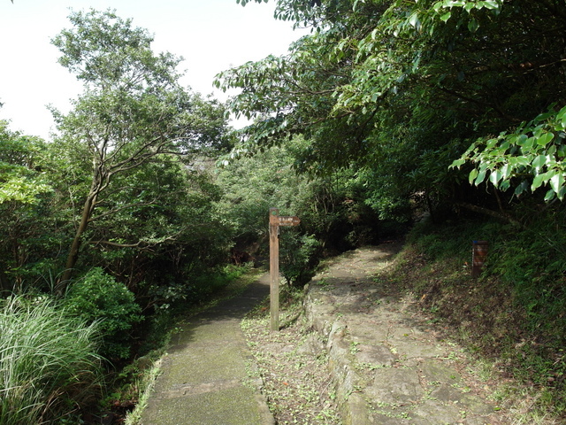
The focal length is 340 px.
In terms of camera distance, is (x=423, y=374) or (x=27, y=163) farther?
(x=27, y=163)

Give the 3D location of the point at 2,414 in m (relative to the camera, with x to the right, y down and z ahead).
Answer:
(-2.39, 1.72, 2.87)

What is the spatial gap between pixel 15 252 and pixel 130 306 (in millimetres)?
2337

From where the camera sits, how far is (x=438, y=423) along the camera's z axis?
9.23ft

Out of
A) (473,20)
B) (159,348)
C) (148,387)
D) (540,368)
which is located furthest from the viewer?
(159,348)

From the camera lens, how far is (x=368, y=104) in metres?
3.59

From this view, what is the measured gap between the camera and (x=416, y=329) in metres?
4.57

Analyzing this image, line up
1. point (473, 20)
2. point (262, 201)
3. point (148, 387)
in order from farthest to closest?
1. point (262, 201)
2. point (148, 387)
3. point (473, 20)

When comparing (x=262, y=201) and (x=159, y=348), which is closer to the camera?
(x=159, y=348)

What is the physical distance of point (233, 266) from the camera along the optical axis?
48.6 feet

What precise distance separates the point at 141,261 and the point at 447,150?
7.37 m

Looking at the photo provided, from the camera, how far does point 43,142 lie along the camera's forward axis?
667cm

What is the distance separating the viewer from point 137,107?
6133 millimetres

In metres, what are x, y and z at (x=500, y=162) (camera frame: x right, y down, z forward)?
(1.33, -0.31, 2.06)

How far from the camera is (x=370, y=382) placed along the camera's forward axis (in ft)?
11.4

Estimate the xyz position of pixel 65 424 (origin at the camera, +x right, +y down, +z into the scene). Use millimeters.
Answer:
(-2234, 2170, 3453)

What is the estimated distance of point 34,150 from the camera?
6121mm

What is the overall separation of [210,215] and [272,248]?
2621mm

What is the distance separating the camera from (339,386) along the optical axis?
3818 millimetres

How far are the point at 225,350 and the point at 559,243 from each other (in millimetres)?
4783

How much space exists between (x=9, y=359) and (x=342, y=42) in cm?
435

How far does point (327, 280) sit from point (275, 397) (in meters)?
3.73

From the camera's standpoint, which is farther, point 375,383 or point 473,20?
point 375,383
